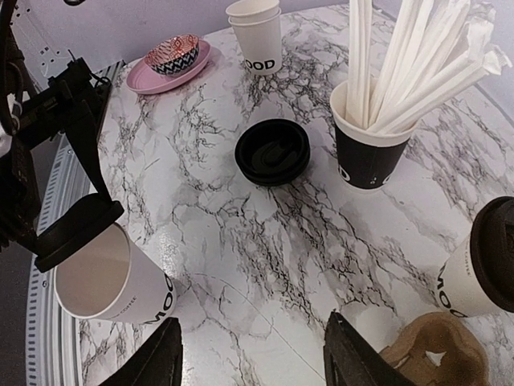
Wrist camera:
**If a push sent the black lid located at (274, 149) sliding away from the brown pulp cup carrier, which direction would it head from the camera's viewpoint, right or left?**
Left.

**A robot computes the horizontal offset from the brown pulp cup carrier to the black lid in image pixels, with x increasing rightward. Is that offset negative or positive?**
Negative.

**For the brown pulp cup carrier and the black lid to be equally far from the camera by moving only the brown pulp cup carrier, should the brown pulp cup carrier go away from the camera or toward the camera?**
Away from the camera.

